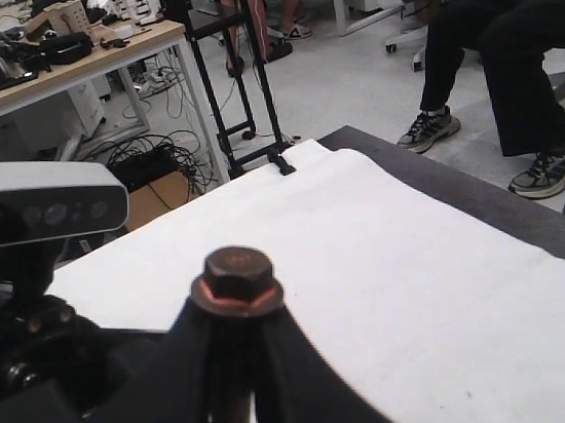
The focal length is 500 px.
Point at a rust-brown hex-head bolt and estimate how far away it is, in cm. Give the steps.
Pixel: (237, 284)
Endpoints: (194, 281), (277, 281)
Span in the image = 277 - 194 = 83 px
Actual span ≈ 1.8 cm
Depth = focal length * actual span / span in the image = 500 * 1.8 / 83 = 10.8 cm
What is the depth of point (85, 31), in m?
1.82
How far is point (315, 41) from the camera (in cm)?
348.5
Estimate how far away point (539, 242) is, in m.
0.51
